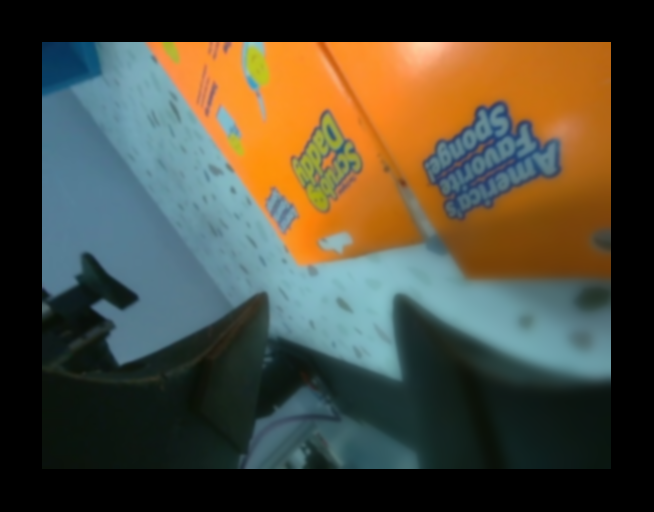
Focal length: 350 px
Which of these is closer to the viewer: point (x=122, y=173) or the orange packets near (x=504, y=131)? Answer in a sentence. The orange packets near (x=504, y=131) are closest.
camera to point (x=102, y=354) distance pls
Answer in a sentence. It's roughly 16.2 in from the lens.
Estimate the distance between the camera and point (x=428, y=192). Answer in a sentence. That's 3.5 in.
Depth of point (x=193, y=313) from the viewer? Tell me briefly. Roughly 29.1 in.
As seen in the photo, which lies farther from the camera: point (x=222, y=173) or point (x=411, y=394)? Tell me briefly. Point (x=222, y=173).
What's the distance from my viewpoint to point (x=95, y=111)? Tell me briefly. Approximately 23.1 in.
